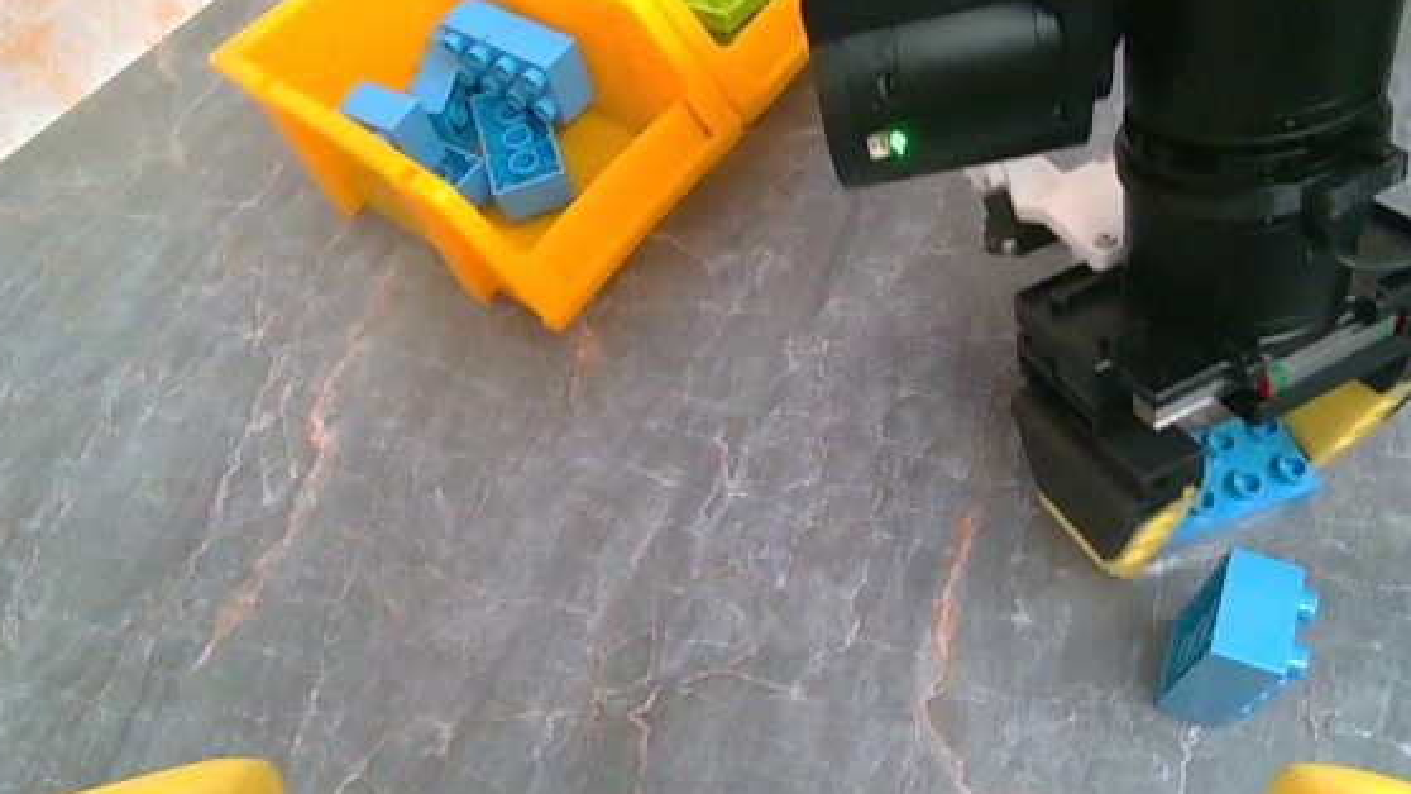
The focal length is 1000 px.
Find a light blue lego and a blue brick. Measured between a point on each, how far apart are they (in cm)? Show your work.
Light blue lego: pixel (1260, 469), depth ≈ 31.3 cm
Blue brick: pixel (496, 44), depth ≈ 41.4 cm
Gap across the image ≈ 32.0 cm
Depth gap = 41.4 - 31.3 = 10.1 cm
Total distance = sqrt(gap across the image^2 + depth gap^2) = sqrt(32.0^2 + 10.1^2) = 33.6 cm
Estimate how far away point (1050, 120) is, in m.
0.216
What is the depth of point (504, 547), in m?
0.368
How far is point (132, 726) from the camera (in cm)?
35.3
